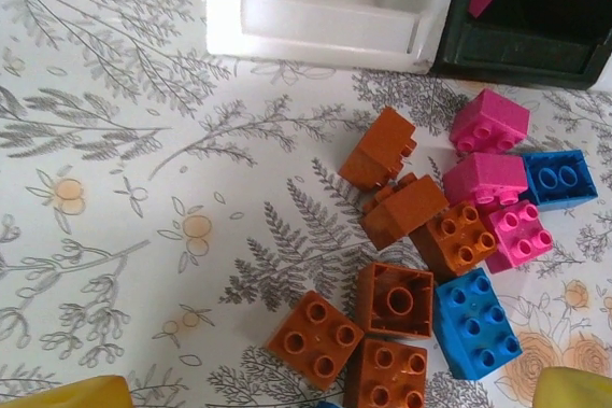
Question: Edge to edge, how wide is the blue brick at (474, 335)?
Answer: ~0.035 m

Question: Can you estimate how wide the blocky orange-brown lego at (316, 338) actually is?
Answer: ~0.032 m

